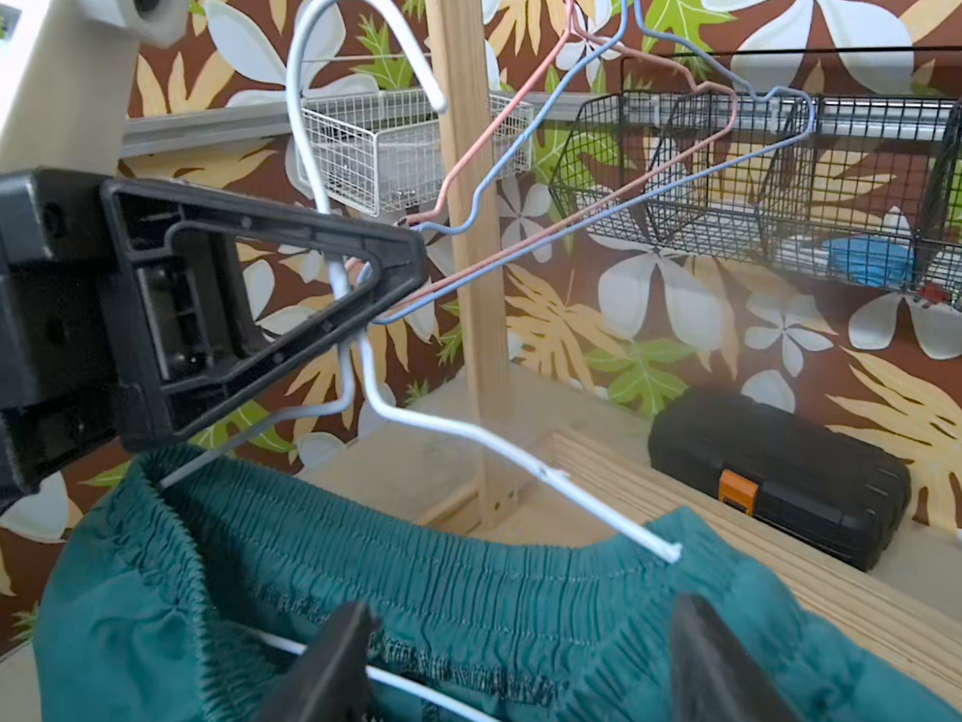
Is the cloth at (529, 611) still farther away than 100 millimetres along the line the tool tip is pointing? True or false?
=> false
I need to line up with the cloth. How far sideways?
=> 3 millimetres to the right
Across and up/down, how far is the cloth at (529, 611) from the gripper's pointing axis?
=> 3 millimetres to the right, then 100 millimetres down
